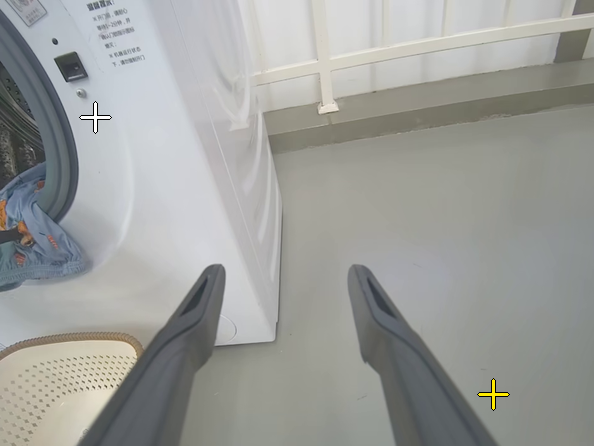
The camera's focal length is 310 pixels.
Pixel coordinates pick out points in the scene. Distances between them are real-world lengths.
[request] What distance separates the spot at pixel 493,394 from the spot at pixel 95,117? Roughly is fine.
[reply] 542mm.
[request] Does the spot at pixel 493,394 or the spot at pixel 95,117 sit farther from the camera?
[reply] The spot at pixel 493,394.
